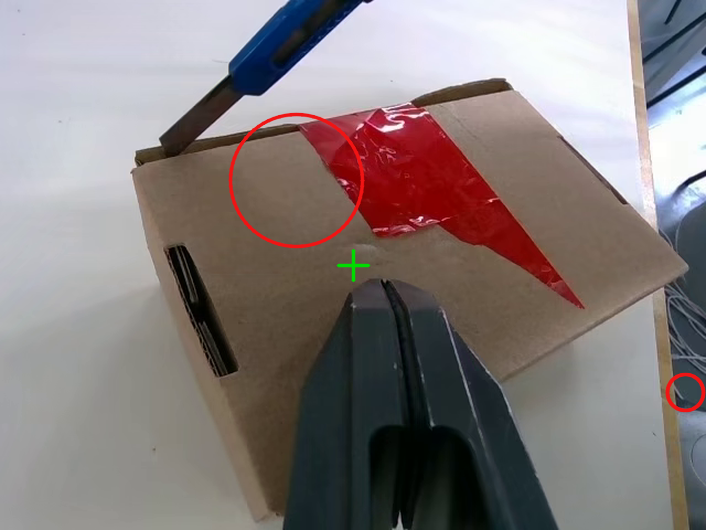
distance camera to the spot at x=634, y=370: 180 millimeters
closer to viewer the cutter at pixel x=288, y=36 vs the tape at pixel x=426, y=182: The cutter
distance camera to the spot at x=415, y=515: 65 millimeters
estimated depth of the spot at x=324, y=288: 106 millimeters
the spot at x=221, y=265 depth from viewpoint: 104 millimeters
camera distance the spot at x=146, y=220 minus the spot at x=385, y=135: -34 millimeters
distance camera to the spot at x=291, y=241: 112 millimeters
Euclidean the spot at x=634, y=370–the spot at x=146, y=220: 193 millimeters
